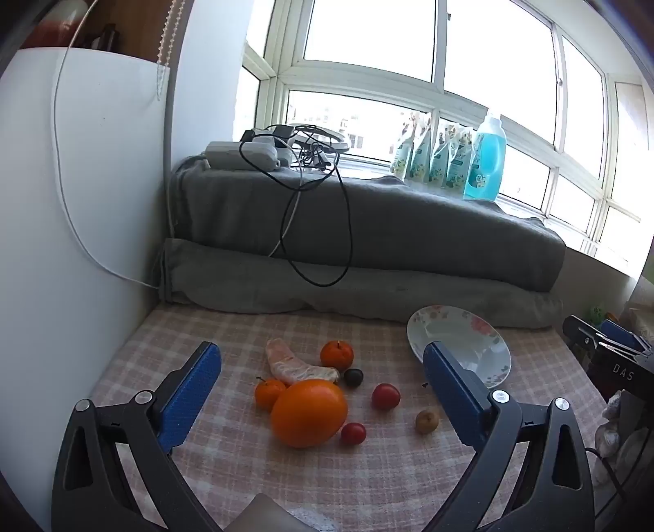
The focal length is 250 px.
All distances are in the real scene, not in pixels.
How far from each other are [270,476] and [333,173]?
399 millimetres

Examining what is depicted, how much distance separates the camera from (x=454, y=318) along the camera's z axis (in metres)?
0.382

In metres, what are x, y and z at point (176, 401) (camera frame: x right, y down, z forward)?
(-0.048, 0.043, 0.065)

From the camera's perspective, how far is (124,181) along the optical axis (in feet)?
0.826

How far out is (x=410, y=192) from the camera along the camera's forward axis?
0.367 meters

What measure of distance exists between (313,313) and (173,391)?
0.334 metres

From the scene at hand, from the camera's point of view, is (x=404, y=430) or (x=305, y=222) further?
(x=305, y=222)

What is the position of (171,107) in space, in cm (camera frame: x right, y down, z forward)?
(-25.0, -27.3, 29.5)

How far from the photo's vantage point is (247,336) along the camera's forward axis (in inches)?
13.21

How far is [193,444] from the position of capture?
0.181 m

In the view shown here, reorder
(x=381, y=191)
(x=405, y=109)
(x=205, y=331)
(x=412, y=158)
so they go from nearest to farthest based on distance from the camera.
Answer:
1. (x=205, y=331)
2. (x=381, y=191)
3. (x=412, y=158)
4. (x=405, y=109)

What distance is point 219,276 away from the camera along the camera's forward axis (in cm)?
37.1

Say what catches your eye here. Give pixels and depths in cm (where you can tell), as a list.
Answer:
- dark grape (353,376): 28.1 cm
- brownish fruit (427,421): 21.7 cm
- large orange (309,413): 19.0 cm
- peeled pinkish fruit segment (294,366): 27.7 cm
- white board (82,204)
- smaller tangerine (268,393): 23.4 cm

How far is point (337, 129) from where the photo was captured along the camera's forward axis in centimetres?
100.5

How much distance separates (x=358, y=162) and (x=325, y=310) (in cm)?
81.0

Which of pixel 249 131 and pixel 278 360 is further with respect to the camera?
pixel 249 131

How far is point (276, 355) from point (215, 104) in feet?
1.744

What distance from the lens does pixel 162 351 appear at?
0.914ft
